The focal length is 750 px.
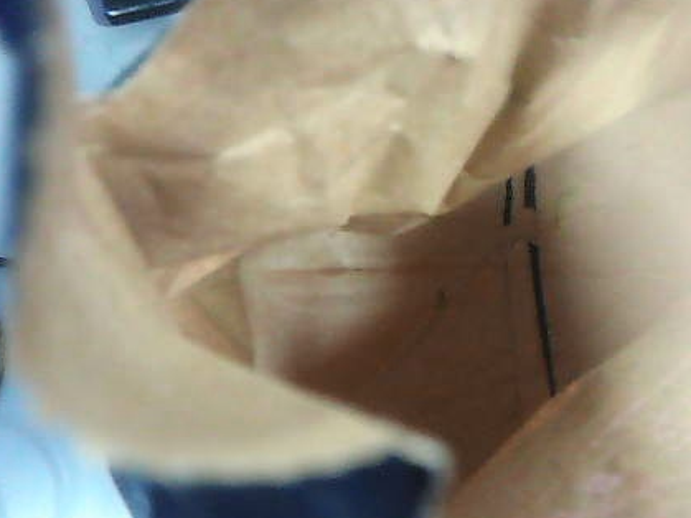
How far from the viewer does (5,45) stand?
33.4 centimetres

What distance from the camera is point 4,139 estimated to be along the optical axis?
12.88 inches

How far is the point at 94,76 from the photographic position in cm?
33.8

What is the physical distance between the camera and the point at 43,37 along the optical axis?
0.338 meters

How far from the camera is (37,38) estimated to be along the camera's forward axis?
1.106 feet

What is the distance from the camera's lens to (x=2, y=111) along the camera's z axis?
0.329 meters

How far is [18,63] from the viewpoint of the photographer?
0.334m
